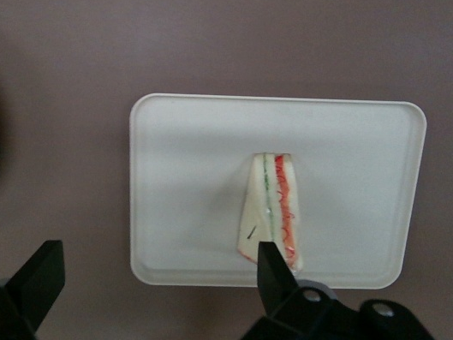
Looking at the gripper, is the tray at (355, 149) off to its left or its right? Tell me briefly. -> To bring the tool in line with the tray at (355, 149), nudge it right.
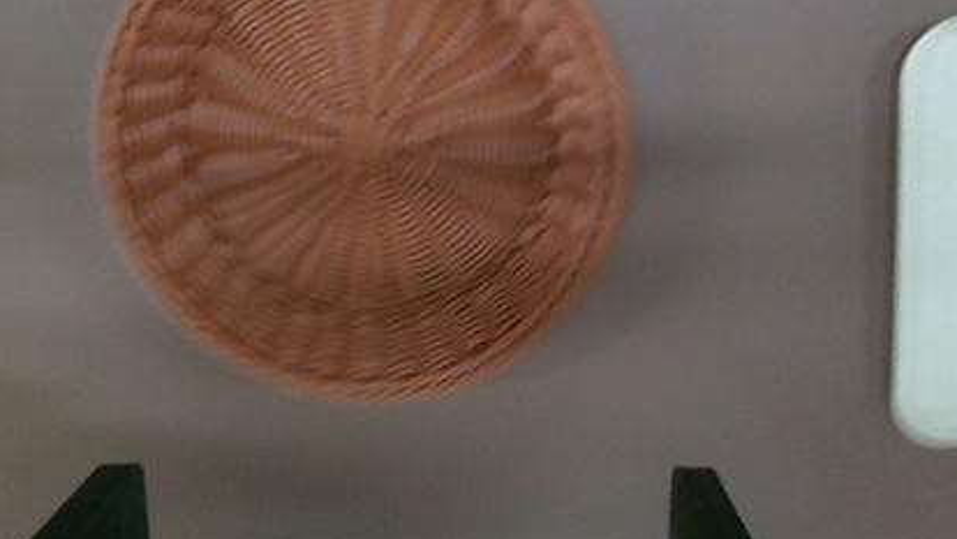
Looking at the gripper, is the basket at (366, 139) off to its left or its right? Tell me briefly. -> To bring the tool in line with the basket at (366, 139), nudge it left.
